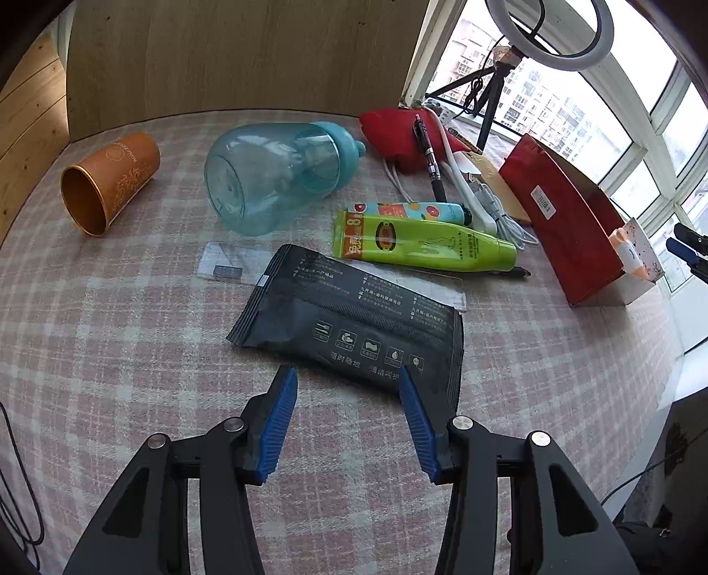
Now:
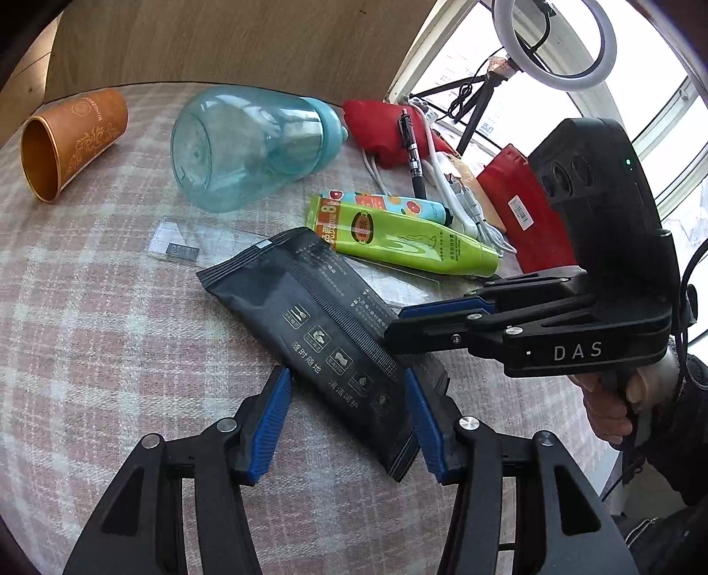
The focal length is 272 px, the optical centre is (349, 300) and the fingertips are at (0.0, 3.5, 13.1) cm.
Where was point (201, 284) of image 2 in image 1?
[246, 298]
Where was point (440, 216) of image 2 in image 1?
[459, 217]
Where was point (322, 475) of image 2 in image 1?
[353, 456]
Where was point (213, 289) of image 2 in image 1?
[255, 303]
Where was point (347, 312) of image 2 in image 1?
[373, 314]
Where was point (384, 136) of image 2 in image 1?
[401, 144]
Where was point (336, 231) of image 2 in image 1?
[362, 241]
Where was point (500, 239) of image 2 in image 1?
[521, 232]
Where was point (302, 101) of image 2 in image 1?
[316, 127]
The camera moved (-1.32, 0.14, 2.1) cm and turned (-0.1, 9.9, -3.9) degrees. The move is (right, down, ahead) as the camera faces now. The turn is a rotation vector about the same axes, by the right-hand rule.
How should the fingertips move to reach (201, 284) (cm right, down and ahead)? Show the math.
In image 1: (246, 298)
Lens distortion: too large to triangulate
Depth by eye ≈ 11.9 cm
Right of the camera ≈ -7.2 cm
Down from the camera ≈ -0.8 cm
From the fingertips = (right, down, depth) − fingertips = (-7.2, -0.8, 11.9) − (0.0, 3.5, 13.1) = (-7.2, -4.3, -1.2) cm
Between the fingers? no
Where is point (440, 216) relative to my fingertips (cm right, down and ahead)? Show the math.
In image 1: (459, 217)
Lens distortion: too large to triangulate
Depth by eye ≈ 21.0 cm
Right of the camera ≈ 7.6 cm
Down from the camera ≈ -7.0 cm
From the fingertips = (right, down, depth) − fingertips = (7.6, -7.0, 21.0) − (0.0, 3.5, 13.1) = (7.6, -10.5, 7.9) cm
Between the fingers? no
